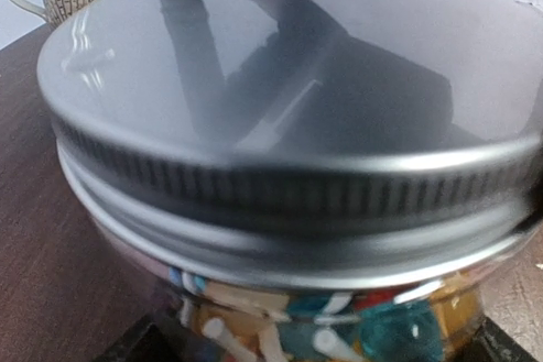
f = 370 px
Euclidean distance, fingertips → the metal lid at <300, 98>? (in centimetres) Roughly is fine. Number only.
7
